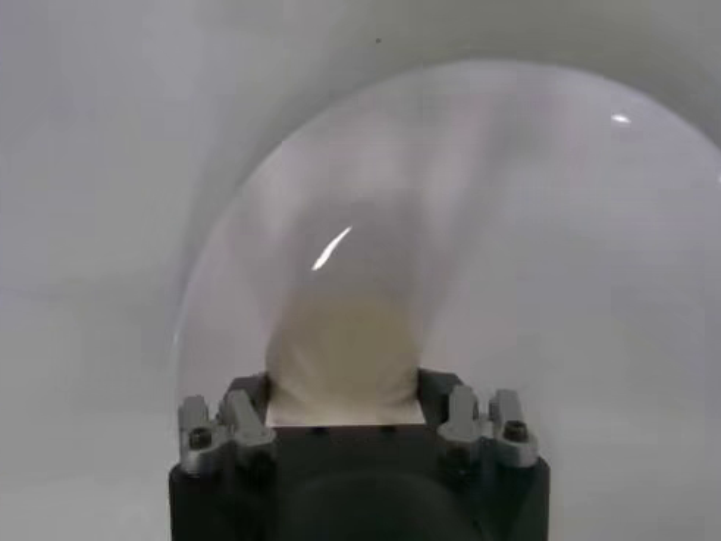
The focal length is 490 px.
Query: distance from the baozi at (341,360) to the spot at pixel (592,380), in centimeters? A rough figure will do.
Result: around 14 cm
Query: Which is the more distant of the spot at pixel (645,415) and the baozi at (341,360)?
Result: the spot at pixel (645,415)
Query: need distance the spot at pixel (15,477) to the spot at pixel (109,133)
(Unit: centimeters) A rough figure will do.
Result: around 20 cm
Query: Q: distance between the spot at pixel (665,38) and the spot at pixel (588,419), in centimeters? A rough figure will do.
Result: around 21 cm
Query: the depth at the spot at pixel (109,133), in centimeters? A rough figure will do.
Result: around 25 cm
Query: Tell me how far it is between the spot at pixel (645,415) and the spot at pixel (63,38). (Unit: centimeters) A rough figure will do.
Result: around 37 cm
